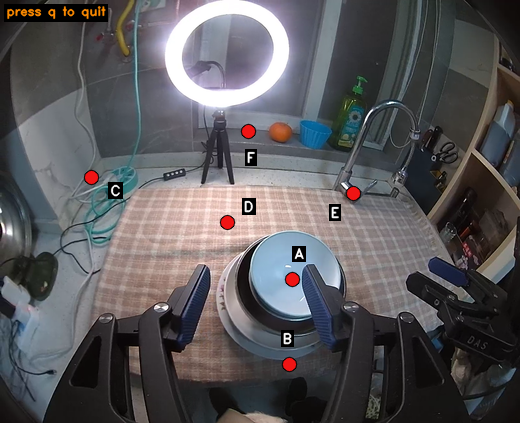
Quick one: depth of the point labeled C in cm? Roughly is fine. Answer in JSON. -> {"result_cm": 48}
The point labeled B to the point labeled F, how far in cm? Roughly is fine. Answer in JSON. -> {"result_cm": 67}
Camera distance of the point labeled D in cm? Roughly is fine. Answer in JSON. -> {"result_cm": 42}
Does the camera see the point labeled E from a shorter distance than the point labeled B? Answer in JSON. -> {"result": false}
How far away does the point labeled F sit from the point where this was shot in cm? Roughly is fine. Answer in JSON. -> {"result_cm": 65}
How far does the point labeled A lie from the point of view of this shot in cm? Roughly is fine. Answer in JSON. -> {"result_cm": 23}
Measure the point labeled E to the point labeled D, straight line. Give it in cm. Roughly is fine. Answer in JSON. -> {"result_cm": 34}
